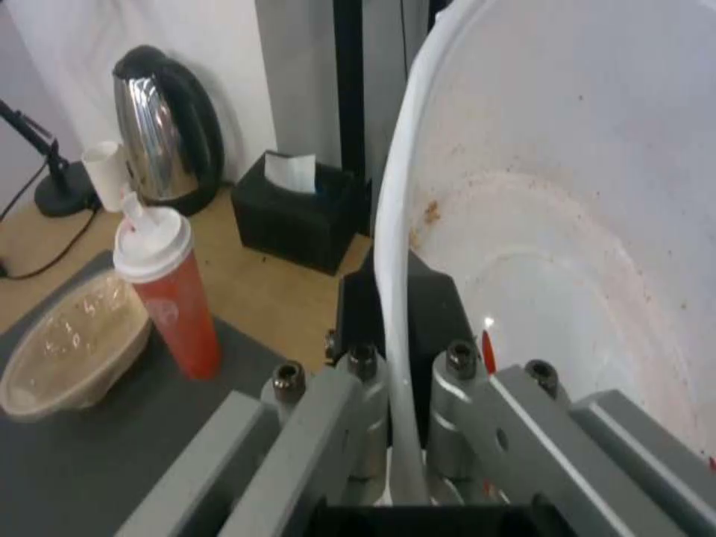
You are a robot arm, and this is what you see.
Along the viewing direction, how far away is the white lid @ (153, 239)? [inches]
Its depth is about 17 in.
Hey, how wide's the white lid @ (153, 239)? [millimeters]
I'd put it at 87 mm.
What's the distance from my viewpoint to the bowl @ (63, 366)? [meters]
About 0.51 m.
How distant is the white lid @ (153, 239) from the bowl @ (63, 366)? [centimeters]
Around 24 cm, point to point.
